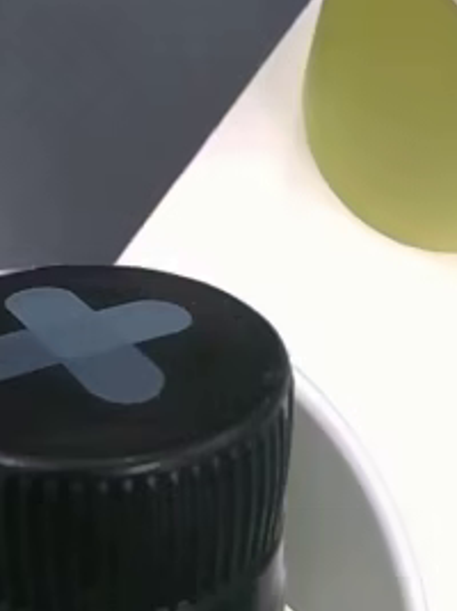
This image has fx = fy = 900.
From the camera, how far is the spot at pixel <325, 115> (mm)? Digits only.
446

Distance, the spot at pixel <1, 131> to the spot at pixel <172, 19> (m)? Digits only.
0.278

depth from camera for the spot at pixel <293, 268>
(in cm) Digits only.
48.0

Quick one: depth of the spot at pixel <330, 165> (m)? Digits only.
0.471

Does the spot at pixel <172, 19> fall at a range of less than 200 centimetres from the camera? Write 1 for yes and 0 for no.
1

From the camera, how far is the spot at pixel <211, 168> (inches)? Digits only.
19.0

